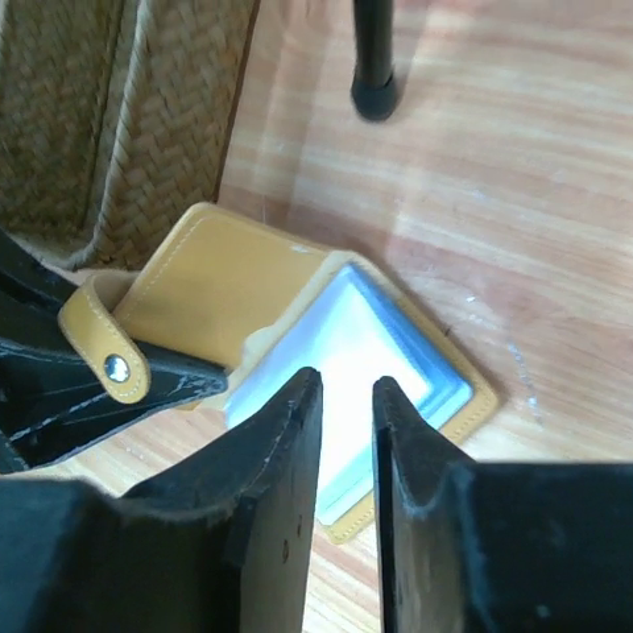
forward end effector travel left to the woven tray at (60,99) (centimeters):
17
the woven tray left or right of hand:
left
